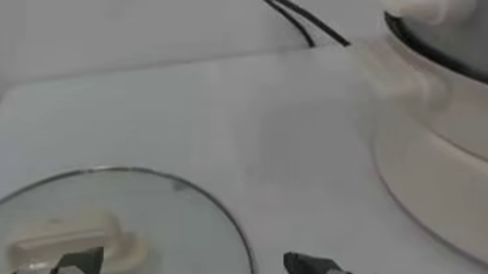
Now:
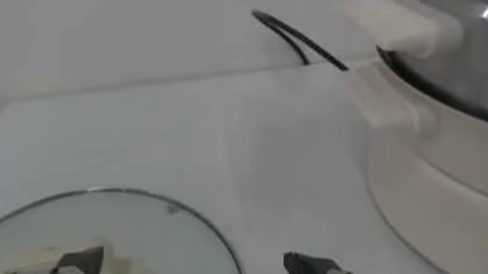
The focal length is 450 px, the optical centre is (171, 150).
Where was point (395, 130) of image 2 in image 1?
[405, 100]
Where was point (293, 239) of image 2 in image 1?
[298, 213]
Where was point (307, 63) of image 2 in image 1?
[313, 45]
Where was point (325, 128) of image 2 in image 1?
[330, 108]
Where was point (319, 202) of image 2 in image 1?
[325, 179]
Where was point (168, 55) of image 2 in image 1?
[172, 36]
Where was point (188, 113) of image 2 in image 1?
[193, 94]
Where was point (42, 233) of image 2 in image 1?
[48, 210]
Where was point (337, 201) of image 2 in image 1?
[343, 178]
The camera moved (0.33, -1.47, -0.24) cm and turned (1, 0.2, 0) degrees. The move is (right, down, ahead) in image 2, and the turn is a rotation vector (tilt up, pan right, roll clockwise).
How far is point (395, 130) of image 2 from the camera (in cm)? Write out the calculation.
Same point in image 1: (405, 100)
Lens distortion: small
Corrected for the turn = (405, 100) rotated by (-1, -0.2, 0) degrees = (403, 108)
Parallax in y = 108 - 130 = -22 px
Pixels from centre = 108 - 150 = -42 px
Depth = (focal length · move down - pixels from centre · move ahead) / parallax = (450 · (-1.47) - (-42) · (-0.24)) / (-22) = (-661.5 - 10.08) / (-22) = -671.58 / (-22) = 30.5 cm
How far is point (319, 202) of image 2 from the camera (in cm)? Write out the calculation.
Same point in image 1: (325, 179)
Lens distortion: small
Corrected for the turn = (325, 179) rotated by (-1, -0.2, 0) degrees = (323, 187)
Parallax in y = 187 - 202 = -15 px
Pixels from centre = 187 - 150 = 37 px
Depth = (focal length · move down - pixels from centre · move ahead) / parallax = (450 · (-1.47) - 37 · (-0.24)) / (-15) = (-661.5 - (-8.88)) / (-15) = -652.62 / (-15) = 43.5 cm
